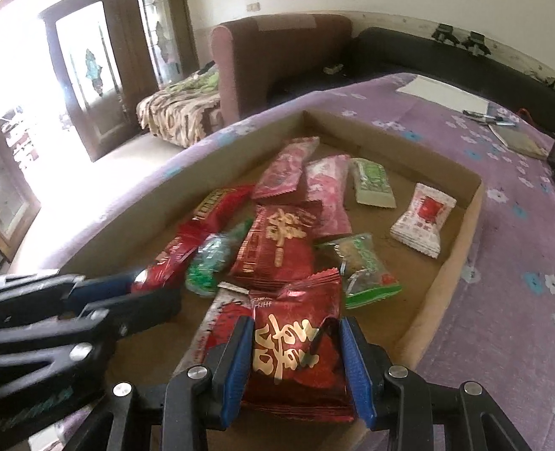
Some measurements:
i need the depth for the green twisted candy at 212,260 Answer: ~6.3 inches
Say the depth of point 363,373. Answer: ~2.8 inches
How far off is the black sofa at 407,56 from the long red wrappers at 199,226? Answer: ~61.3 inches
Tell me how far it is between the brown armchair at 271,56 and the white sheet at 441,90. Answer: ~39.0 inches
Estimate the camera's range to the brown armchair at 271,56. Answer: ~45.5 inches
